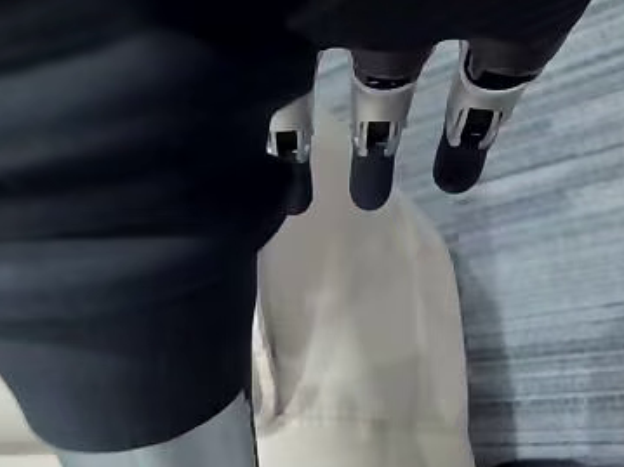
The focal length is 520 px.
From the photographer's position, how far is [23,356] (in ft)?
0.175

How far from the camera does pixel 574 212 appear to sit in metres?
0.619

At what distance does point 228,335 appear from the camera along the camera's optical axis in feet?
0.197

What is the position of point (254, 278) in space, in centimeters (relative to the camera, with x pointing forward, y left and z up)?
(6.4, 0.7, -0.6)

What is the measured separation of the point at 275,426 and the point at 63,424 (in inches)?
10.65

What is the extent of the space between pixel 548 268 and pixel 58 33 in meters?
0.641

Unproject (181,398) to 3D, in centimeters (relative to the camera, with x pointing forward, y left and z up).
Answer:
(5.7, 1.5, -1.9)

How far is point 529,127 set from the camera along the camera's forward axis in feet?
2.225

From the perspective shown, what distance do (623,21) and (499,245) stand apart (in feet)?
0.972

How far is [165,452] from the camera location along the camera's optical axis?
0.190 ft

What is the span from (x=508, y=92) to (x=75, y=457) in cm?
13.0

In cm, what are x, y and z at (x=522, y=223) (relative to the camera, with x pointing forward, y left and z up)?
(64.3, -25.1, 1.0)

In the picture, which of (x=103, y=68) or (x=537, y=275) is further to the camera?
(x=537, y=275)

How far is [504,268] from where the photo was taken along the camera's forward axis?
634mm

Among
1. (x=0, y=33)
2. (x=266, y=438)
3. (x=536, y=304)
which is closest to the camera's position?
(x=0, y=33)

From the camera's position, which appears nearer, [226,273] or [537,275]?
[226,273]

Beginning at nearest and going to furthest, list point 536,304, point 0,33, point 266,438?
point 0,33 → point 266,438 → point 536,304

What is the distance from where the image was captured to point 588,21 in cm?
69.1

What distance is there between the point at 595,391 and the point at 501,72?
0.535m

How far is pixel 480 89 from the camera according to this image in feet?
0.465

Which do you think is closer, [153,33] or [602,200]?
[153,33]

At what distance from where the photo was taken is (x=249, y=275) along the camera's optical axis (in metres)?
0.062

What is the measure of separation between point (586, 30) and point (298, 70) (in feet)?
2.440
